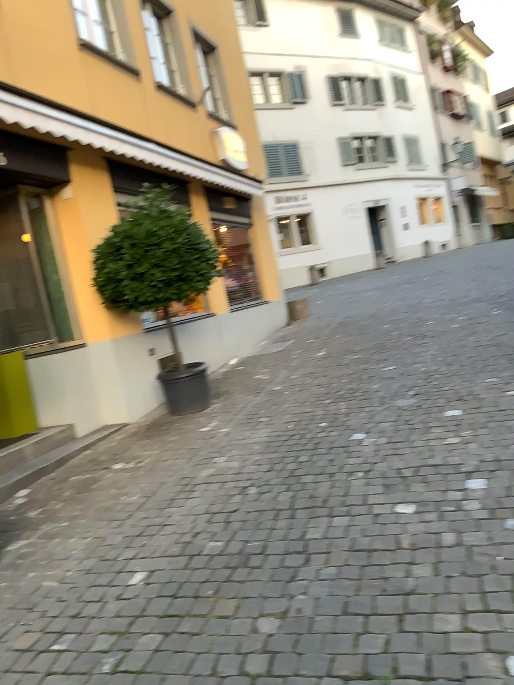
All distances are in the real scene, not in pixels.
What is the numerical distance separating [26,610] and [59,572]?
30 cm

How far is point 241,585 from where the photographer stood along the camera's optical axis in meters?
2.49

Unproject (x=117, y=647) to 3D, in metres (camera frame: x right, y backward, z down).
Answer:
(-0.54, -2.25, 1.23)

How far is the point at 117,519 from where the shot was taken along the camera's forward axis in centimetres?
350

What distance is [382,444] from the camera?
3854 mm

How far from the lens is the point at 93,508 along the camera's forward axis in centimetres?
374

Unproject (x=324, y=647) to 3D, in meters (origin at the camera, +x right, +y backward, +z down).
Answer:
(0.24, -2.02, 1.10)

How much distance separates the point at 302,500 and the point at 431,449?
36.4 inches

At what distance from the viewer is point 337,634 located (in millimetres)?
2066

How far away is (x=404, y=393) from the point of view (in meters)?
4.92

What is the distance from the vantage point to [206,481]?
3844mm

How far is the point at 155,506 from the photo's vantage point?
3600mm

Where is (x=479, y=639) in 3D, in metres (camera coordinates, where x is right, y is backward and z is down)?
(0.74, -1.90, 1.01)

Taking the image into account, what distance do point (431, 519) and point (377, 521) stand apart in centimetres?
25

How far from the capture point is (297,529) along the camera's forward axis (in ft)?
9.50
